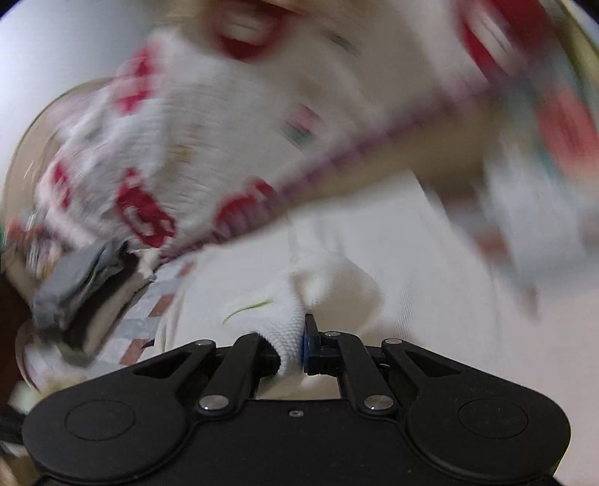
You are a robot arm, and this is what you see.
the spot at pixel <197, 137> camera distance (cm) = 55.4
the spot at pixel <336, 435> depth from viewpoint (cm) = 5.0
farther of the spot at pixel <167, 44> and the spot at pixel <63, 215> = spot at pixel <63, 215>
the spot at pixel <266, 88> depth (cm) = 46.1
